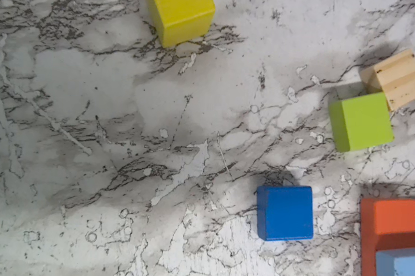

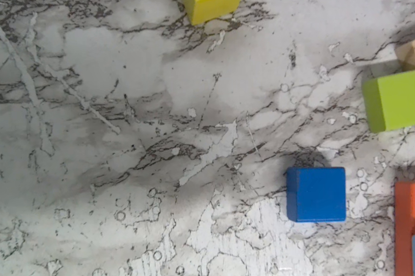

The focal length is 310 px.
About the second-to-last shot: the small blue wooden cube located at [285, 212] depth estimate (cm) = 18.2
